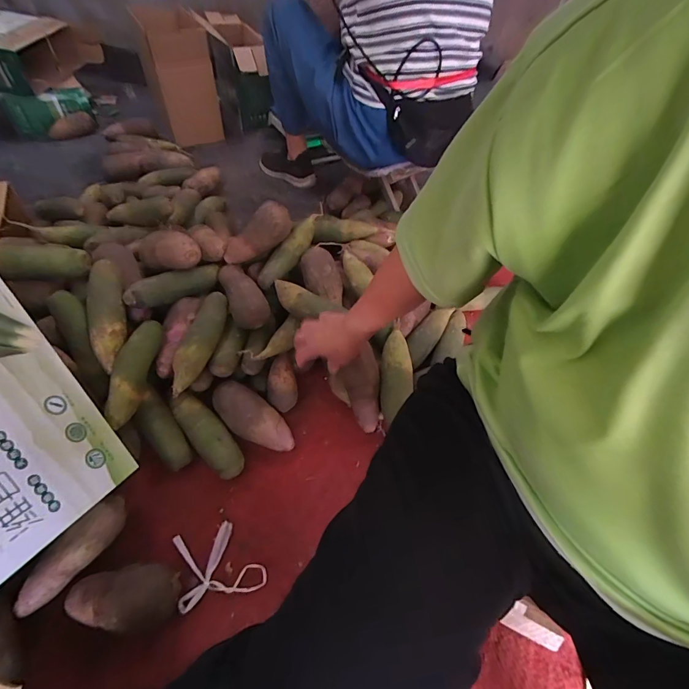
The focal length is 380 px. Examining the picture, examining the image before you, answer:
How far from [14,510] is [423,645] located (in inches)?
18.44

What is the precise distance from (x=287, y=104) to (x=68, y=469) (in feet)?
3.568

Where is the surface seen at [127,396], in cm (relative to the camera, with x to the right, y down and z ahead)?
(-34.7, 8.3, 60.4)

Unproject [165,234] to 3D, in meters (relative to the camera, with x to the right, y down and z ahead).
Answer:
(-0.349, -0.215, 0.738)

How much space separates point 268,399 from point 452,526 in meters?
0.469

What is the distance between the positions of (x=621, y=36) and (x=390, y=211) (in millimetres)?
1024

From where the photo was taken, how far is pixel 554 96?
162 millimetres

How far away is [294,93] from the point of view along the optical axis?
1087 mm

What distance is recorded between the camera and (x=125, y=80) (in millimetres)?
1661

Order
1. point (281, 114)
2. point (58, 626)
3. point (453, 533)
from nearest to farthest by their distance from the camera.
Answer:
point (453, 533), point (58, 626), point (281, 114)

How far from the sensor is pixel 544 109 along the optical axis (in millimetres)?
166

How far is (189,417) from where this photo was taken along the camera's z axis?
2.218 ft

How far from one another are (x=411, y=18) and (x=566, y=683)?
1.169 m

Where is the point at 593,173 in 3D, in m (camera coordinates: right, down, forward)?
(0.107, -0.074, 0.162)

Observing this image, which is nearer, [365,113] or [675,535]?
[675,535]

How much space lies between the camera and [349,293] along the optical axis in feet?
2.619

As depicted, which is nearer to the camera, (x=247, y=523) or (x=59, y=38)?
(x=247, y=523)

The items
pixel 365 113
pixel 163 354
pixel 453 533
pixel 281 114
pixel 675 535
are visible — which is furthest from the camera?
pixel 281 114

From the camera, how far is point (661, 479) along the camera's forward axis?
180mm

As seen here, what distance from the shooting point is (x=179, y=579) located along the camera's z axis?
1.739ft

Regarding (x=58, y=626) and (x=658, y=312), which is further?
(x=58, y=626)

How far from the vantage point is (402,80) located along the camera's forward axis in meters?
0.849

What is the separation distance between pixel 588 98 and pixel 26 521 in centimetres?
62.5
